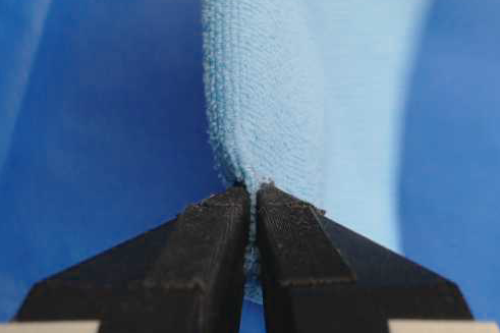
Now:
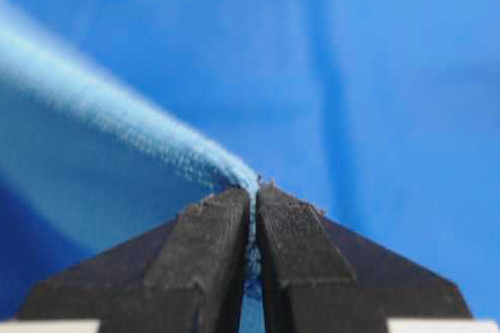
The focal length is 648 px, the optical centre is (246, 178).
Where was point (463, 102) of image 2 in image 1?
out of view
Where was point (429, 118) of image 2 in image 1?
out of view
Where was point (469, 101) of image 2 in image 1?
out of view
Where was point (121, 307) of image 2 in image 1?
on the gripper
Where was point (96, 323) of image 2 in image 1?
on the gripper
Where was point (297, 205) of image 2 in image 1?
on the gripper
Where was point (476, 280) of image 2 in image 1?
out of view
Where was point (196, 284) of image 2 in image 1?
on the gripper
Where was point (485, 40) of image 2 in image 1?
out of view
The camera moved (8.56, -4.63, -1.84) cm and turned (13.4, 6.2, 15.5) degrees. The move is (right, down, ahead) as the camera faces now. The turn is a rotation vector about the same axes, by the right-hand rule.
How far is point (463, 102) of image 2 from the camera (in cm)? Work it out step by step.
In image 1: out of view, so can't triangulate
Depth ≈ 38.4 cm
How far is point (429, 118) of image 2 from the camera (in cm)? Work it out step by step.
In image 1: out of view, so can't triangulate
Depth ≈ 38.0 cm
